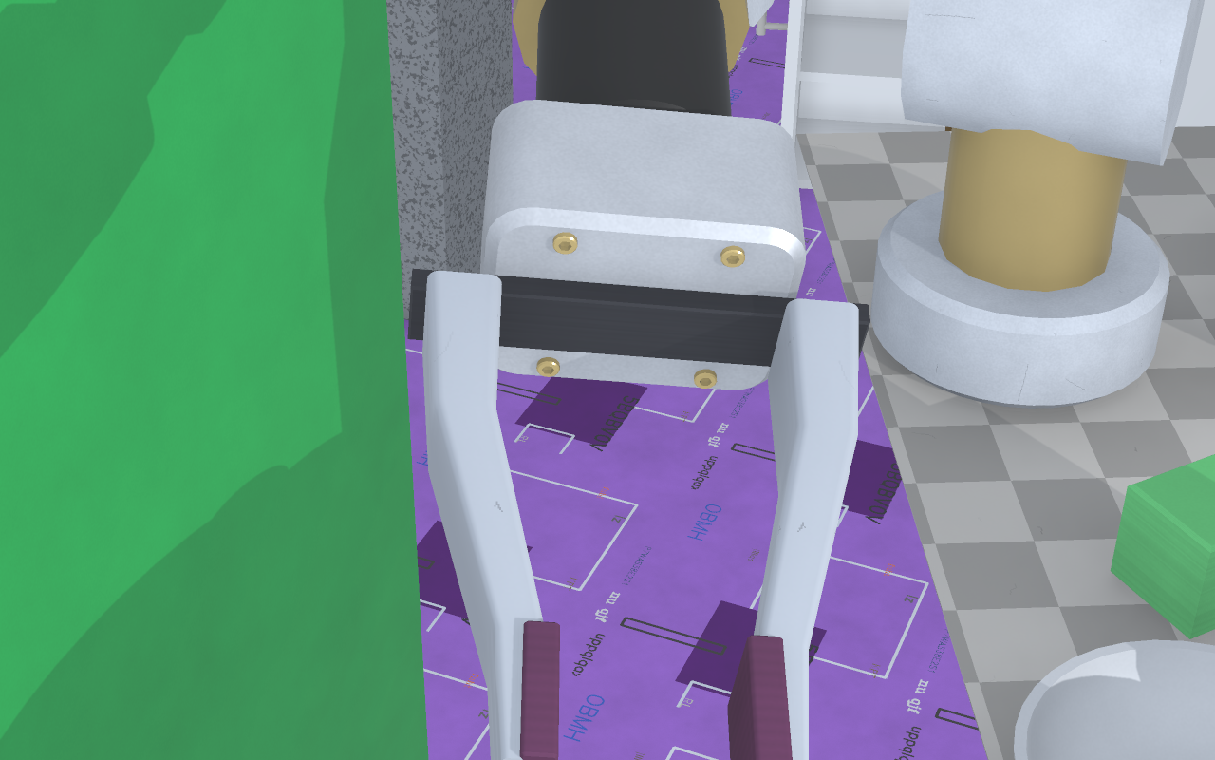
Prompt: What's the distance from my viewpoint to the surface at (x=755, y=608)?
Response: ~193.0 cm

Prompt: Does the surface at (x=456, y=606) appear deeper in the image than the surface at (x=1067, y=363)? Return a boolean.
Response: true

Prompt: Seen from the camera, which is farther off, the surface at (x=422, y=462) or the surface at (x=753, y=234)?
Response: the surface at (x=422, y=462)

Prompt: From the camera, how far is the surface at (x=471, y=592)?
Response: ~35.4 cm

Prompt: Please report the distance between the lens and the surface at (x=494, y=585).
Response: ~34.1 cm

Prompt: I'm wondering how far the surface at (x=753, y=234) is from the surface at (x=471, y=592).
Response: ~9.5 cm

